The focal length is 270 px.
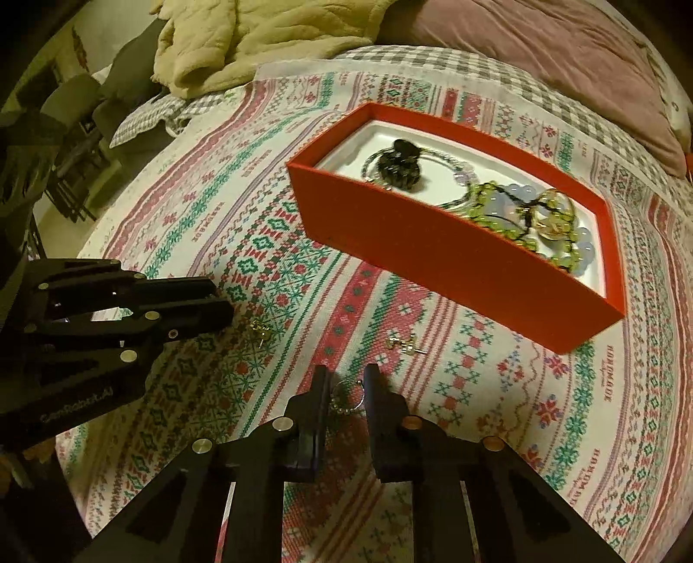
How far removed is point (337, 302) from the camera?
0.467 ft

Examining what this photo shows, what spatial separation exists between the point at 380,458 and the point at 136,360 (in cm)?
8.5

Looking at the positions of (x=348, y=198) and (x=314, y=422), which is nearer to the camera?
(x=314, y=422)

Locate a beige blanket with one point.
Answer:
(243, 39)

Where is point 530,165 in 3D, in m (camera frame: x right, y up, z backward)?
(0.115, 0.088, -0.122)

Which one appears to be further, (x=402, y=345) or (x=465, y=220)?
(x=402, y=345)

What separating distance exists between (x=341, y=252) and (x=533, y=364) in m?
0.129

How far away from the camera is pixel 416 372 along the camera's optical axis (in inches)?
4.91

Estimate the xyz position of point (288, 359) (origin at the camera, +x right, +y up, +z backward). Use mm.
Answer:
(-30, -28, -132)

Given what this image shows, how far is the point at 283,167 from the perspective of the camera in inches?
7.77

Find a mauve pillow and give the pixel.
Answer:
[541,56]

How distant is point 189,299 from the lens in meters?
0.131

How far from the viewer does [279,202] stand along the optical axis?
0.176m

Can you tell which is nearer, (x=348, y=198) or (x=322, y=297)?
(x=348, y=198)

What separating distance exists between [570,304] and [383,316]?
0.095 m

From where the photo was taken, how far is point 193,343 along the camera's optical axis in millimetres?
138

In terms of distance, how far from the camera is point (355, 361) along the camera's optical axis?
5.11 inches

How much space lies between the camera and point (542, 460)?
94 millimetres

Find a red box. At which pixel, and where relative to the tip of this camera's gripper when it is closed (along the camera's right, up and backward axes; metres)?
(433, 259), offset (0.039, 0.057, 0.009)

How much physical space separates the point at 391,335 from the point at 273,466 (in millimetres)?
89

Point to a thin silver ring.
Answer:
(346, 396)
